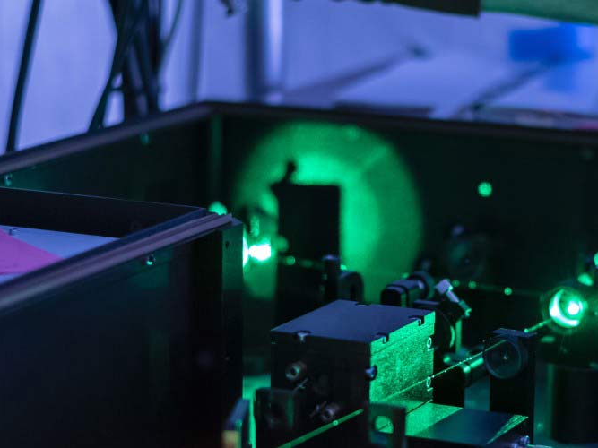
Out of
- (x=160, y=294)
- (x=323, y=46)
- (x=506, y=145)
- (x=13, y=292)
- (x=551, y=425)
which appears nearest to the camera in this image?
(x=13, y=292)

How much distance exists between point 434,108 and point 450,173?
0.73ft

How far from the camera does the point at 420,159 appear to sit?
3.78 feet

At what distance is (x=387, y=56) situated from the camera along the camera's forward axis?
2.06 meters

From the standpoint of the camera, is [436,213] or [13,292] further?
[436,213]

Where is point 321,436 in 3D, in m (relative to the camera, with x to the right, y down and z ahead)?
(0.01, 0.12, 0.73)

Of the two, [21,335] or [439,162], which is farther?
[439,162]

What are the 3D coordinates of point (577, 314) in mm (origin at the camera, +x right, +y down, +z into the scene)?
(210, 69, 963)

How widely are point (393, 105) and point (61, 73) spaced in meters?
0.97

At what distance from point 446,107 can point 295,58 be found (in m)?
0.80

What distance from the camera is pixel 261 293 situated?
1.16 meters

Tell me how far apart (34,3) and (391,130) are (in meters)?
0.42

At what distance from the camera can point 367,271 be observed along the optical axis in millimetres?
1174

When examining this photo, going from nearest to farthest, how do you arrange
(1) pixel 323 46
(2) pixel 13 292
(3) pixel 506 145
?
(2) pixel 13 292
(3) pixel 506 145
(1) pixel 323 46

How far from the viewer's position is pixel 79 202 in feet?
2.71

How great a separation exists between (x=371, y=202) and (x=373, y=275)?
0.07m

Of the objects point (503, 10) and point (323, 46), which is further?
point (323, 46)

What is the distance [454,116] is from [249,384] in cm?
36

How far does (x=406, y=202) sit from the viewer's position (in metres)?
1.15

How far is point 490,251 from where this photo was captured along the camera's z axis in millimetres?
1109

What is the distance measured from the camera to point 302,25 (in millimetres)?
2125

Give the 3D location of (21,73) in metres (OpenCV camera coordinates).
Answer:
(-0.30, -0.17, 1.37)

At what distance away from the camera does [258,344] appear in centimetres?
116
